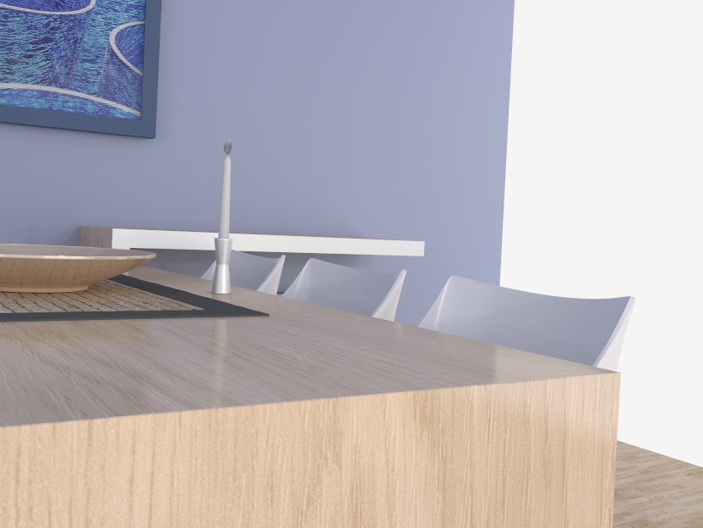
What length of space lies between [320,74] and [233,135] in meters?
0.52

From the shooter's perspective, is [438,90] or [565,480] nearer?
[565,480]

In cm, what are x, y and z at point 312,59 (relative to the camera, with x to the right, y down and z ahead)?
(-18, -91, 331)

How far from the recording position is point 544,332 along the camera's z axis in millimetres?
1400

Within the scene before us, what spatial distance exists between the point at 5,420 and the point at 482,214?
3498 millimetres

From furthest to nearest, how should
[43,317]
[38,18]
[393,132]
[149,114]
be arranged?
[393,132] > [149,114] > [38,18] > [43,317]

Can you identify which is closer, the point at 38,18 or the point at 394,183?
the point at 38,18

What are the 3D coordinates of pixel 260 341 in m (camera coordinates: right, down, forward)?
(-0.12, 0.10, 1.02)

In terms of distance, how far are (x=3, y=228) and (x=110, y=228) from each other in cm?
46

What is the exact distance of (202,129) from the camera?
306 cm

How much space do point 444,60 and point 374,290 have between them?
2179mm

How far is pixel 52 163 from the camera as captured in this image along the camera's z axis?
9.02 feet

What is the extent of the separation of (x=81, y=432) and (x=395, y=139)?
10.2 ft

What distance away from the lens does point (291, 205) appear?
130 inches

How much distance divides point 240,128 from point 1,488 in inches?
107

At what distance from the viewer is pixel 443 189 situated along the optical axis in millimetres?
3765

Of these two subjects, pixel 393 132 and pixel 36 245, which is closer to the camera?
pixel 36 245

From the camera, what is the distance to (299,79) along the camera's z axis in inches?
129

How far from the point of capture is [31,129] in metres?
2.70

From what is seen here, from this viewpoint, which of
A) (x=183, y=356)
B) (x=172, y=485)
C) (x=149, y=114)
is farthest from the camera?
(x=149, y=114)

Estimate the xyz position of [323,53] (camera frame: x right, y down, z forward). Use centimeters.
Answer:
(-13, -94, 334)

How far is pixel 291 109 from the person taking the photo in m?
3.27

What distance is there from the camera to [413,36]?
3.60m
